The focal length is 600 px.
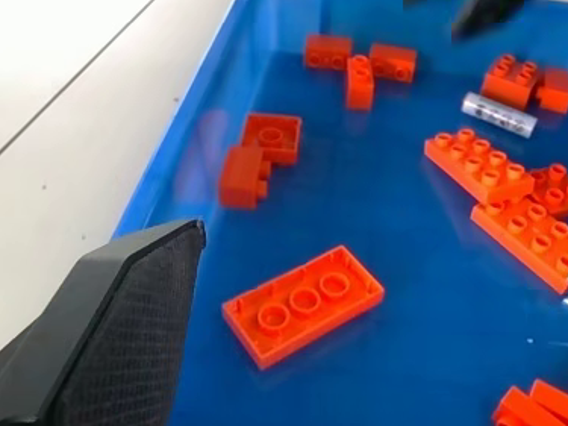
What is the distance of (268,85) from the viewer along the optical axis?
0.361 meters

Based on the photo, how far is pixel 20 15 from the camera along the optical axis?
0.425 metres

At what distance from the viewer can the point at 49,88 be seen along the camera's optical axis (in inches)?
14.33

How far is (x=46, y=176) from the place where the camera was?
0.309m

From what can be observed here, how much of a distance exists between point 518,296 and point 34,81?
299mm

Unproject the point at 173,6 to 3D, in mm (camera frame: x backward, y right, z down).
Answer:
(-440, -79, -150)

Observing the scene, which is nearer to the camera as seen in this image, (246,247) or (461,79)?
(246,247)

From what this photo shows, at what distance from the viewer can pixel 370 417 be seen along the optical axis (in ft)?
0.697

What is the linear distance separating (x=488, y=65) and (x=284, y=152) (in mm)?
165

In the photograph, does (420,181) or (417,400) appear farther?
(420,181)

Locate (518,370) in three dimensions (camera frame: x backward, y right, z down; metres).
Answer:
(-0.225, 0.091, 0.062)

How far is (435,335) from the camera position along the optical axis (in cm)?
23.6

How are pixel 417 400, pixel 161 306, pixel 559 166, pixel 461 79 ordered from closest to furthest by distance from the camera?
pixel 161 306 < pixel 417 400 < pixel 559 166 < pixel 461 79

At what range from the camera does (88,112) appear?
13.65 inches

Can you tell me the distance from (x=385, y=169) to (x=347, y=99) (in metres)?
0.058

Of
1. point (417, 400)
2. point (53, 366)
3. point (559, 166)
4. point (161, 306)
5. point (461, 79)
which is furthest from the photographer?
point (461, 79)

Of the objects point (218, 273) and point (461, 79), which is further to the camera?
point (461, 79)

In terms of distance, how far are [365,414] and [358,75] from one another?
0.644 ft

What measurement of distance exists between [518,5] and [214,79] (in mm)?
168

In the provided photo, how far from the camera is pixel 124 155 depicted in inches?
12.53

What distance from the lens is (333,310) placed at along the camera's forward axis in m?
0.237

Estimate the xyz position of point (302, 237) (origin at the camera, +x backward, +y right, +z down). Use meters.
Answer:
(-0.273, 0.009, 0.011)

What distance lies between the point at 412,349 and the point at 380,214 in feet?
0.247
